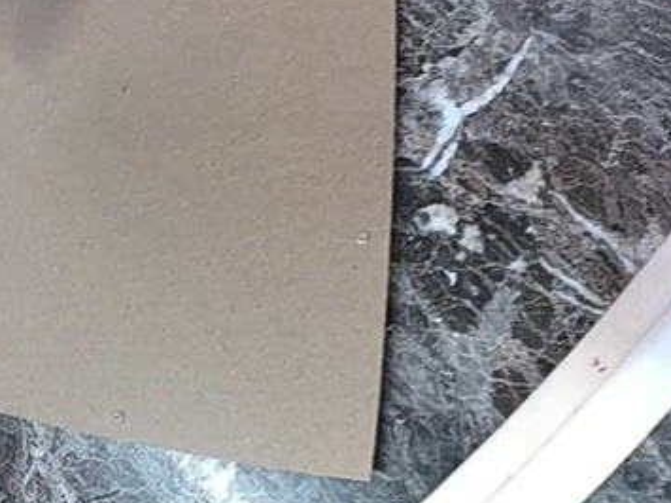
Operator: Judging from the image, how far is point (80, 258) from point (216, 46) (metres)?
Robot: 0.119 metres
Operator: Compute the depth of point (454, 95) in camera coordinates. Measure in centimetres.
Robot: 25.0 centimetres
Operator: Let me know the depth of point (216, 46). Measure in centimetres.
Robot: 28.6 centimetres
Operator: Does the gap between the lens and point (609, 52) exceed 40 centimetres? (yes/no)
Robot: no
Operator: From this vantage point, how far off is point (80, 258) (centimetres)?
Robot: 29.0 centimetres
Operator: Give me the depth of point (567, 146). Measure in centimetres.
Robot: 23.2 centimetres
